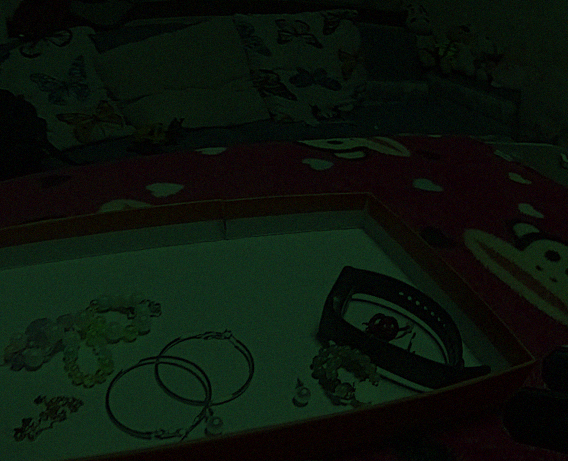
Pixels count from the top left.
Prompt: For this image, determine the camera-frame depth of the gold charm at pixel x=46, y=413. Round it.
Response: approx. 0.19m

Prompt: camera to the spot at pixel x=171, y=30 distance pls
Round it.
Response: approx. 1.83m

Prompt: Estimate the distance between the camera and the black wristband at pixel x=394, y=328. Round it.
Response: approx. 0.27m

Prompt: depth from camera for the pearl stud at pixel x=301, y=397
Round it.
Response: approx. 0.22m

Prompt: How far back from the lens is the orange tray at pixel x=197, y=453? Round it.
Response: approx. 0.16m

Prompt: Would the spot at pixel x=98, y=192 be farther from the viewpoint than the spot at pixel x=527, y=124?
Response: no

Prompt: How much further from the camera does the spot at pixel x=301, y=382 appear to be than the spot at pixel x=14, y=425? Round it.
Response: approx. 0.05m

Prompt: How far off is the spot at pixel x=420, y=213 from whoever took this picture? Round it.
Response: approx. 0.43m

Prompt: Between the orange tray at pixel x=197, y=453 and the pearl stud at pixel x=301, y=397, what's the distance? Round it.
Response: approx. 0.07m

